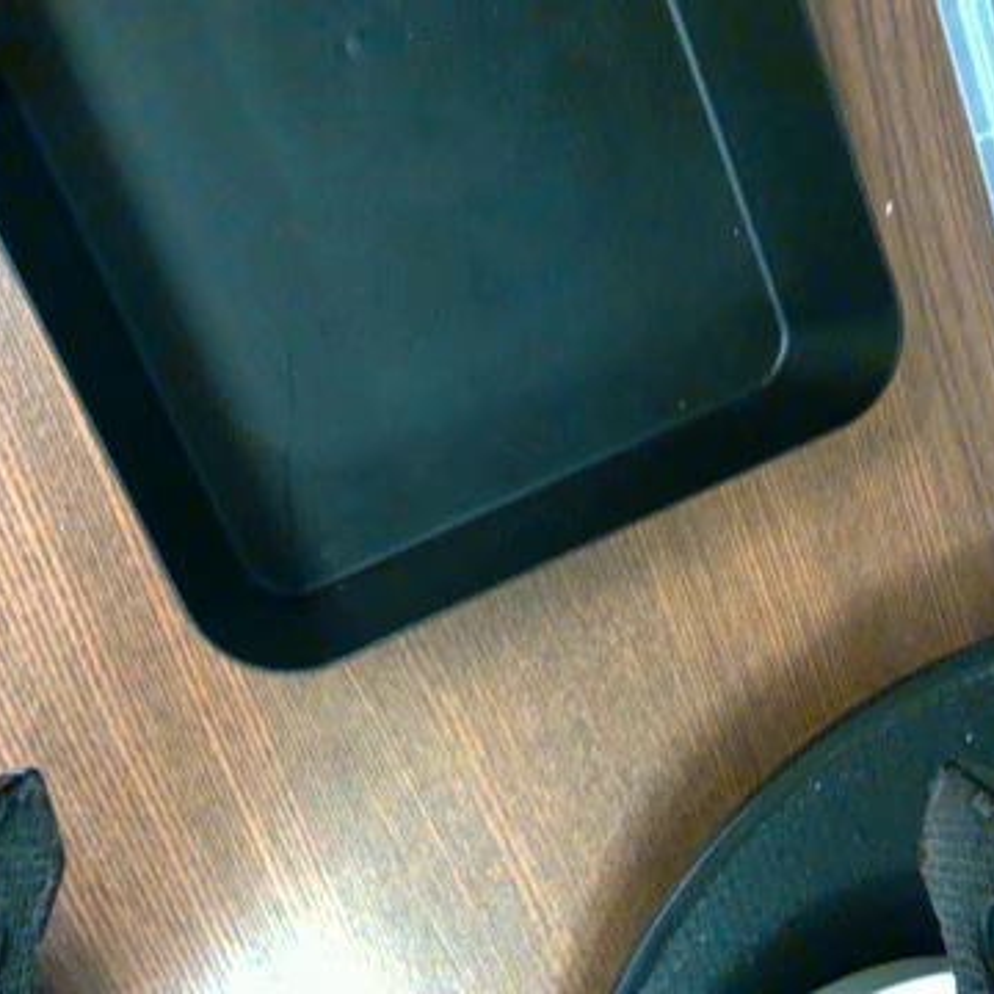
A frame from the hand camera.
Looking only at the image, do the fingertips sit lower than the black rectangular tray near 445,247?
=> yes
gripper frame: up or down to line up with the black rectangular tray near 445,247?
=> up
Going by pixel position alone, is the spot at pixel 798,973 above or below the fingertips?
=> below
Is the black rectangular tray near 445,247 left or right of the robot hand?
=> left
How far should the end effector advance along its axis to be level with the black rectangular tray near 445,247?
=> 17.5 centimetres
